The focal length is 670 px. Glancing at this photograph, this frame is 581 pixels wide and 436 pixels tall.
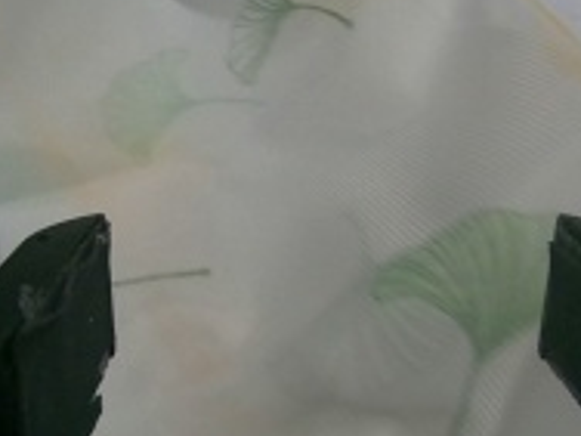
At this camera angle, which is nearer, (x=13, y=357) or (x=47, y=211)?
(x=13, y=357)

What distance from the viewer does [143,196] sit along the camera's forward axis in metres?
0.23

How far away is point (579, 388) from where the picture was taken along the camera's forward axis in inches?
3.53

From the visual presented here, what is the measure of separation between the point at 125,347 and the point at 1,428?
135 mm

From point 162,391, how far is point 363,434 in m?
0.06

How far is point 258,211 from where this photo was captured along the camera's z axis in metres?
0.23

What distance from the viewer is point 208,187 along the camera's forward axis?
23.4 cm

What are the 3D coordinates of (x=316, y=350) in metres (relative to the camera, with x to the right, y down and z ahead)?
(0.008, 0.040, 0.200)

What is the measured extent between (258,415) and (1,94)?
144mm

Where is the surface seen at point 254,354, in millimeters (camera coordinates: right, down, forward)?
(-11, 41, 203)

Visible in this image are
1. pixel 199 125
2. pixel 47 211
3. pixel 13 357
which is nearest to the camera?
pixel 13 357

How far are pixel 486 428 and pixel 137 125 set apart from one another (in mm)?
154

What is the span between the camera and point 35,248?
87mm

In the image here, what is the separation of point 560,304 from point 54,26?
21.1 cm

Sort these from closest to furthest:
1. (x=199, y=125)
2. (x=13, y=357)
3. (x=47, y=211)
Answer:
(x=13, y=357), (x=47, y=211), (x=199, y=125)

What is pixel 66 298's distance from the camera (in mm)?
79

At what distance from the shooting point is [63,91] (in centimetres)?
24.1

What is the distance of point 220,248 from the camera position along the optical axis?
0.22 meters

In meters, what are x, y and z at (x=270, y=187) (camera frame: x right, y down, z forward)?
(-0.007, -0.010, 0.229)

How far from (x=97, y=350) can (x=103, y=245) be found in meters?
0.01

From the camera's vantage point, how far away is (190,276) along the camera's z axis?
215 millimetres
